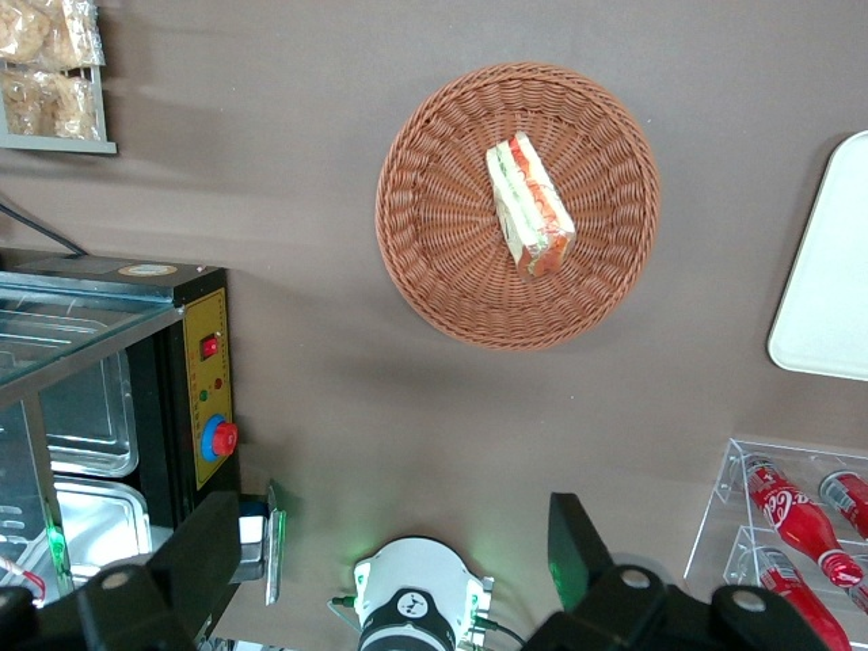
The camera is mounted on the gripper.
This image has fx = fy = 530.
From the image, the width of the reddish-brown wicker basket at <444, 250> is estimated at 0.289 m.
